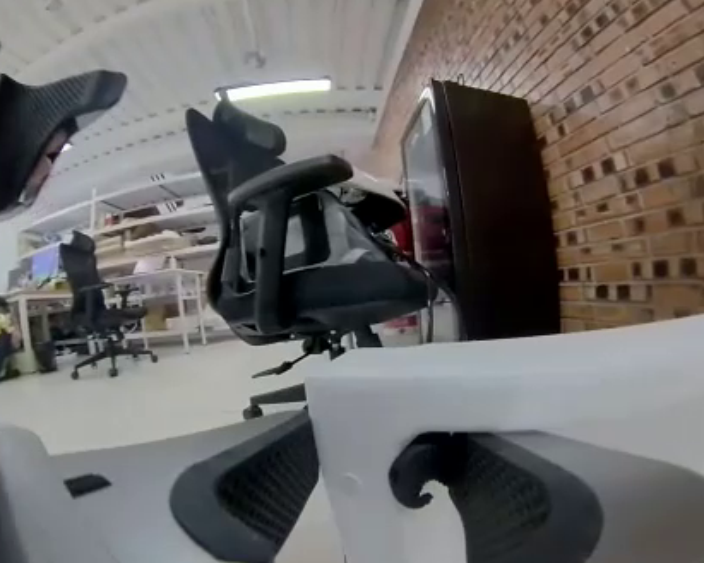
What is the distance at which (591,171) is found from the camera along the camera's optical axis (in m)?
0.533

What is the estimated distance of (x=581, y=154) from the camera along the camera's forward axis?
0.556 m

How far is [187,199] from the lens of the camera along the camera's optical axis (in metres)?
3.935

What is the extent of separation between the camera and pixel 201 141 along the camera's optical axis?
25.40 inches

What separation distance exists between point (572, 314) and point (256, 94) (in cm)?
308.2

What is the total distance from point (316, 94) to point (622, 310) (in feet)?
11.699

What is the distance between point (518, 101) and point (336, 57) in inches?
98.71

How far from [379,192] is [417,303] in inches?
10.79

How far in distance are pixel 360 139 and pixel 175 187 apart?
9.846 ft

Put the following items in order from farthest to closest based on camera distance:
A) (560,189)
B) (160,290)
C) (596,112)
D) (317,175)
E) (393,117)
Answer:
(160,290)
(393,117)
(560,189)
(596,112)
(317,175)

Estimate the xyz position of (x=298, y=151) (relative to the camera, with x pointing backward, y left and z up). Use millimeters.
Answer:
(-3539, 802, 1877)

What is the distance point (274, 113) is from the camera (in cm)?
308.8

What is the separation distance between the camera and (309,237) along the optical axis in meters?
0.509

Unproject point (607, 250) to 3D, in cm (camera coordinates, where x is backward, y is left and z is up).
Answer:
(-52.5, -72.1, 9.4)

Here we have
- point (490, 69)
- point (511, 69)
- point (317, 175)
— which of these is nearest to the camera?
point (317, 175)

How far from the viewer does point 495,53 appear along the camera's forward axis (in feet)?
2.638

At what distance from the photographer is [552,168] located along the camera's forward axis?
26.93 inches

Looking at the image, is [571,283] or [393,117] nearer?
[571,283]

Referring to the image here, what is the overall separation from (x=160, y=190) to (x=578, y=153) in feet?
16.821

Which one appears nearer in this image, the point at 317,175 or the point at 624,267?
the point at 317,175

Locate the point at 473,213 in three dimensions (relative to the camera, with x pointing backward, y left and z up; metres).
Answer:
(-0.672, -0.343, 0.199)

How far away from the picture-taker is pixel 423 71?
1.529 meters

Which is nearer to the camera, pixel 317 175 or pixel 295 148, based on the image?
pixel 317 175
